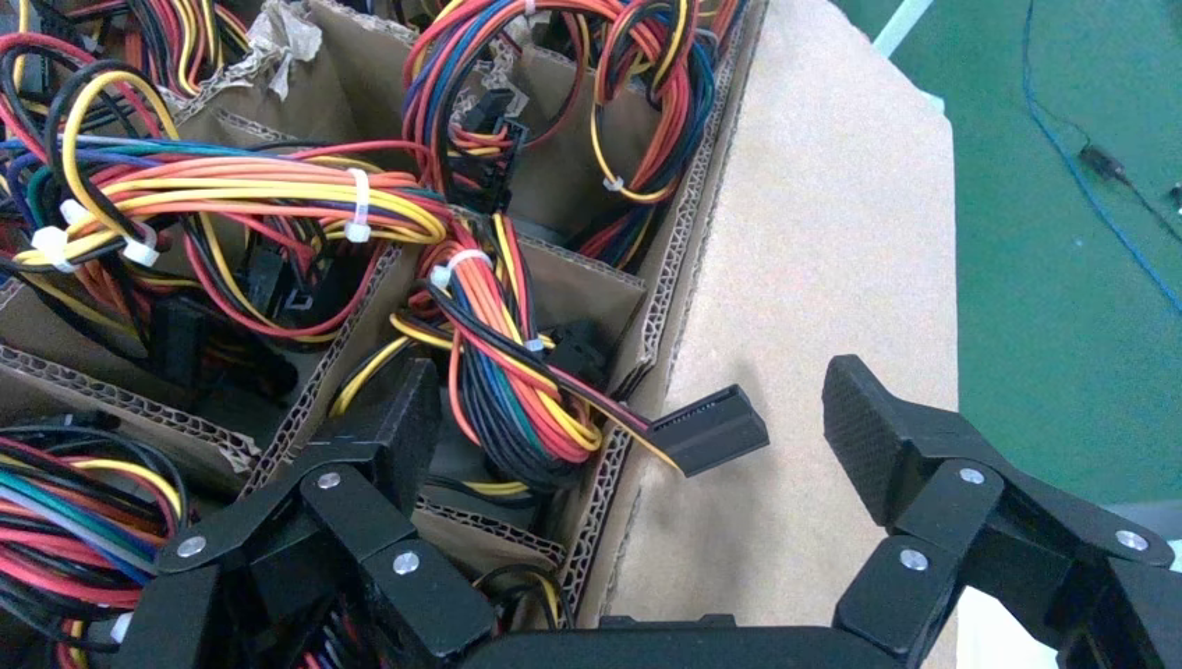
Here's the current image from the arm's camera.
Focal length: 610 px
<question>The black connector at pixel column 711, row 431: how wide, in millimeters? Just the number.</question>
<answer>23</answer>
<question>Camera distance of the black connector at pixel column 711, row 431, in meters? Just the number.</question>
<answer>0.137</answer>
